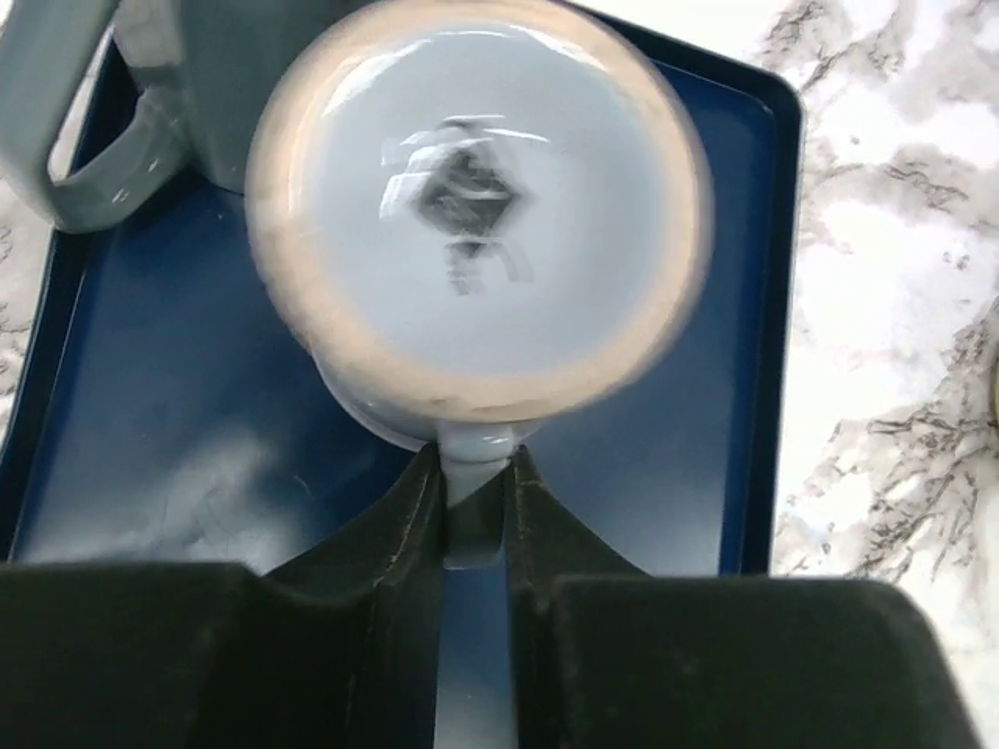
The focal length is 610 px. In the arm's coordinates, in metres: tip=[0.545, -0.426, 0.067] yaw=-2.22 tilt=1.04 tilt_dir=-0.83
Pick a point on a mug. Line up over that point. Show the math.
Mug: at (206, 61)
Spot straight below the gripper: (448, 460)
Offset right in the image ≈ -0.059 m
Offset up in the image ≈ 0.074 m
Image right, in the arm's axes = (cos(yaw), sin(yaw)) = (cos(-2.22), sin(-2.22)) = (-0.605, -0.797)
Image up, in the arm's axes = (-sin(yaw), cos(yaw)) = (0.797, -0.605)
Move = offset right * image right + offset up * image up = -0.059 * (-0.605, -0.797) + 0.074 * (0.797, -0.605) = (0.095, 0.002) m
Target = tip + move = (0.545, -0.426) + (0.095, 0.002) = (0.640, -0.424) m
Distance to move = sqrt(0.095^2 + 0.002^2) = 0.095 m
Already lined up (within 0.02 m)? 0.095 >= 0.02, so no
